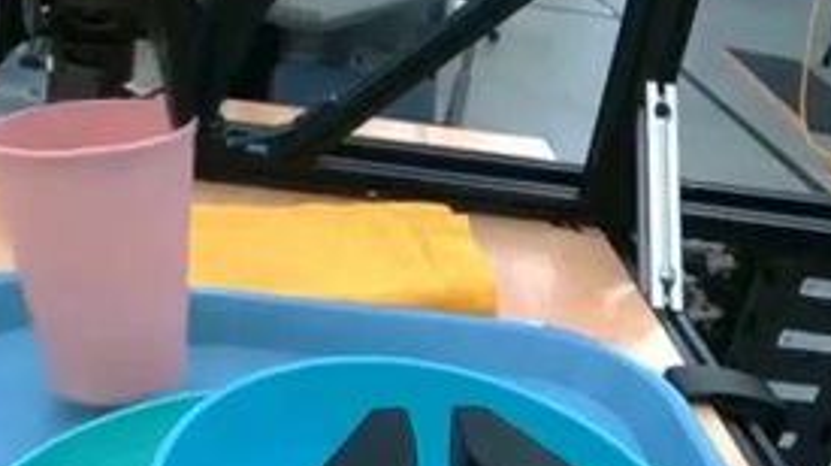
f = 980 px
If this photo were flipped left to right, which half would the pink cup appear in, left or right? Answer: right
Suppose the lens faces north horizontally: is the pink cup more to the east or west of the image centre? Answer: west
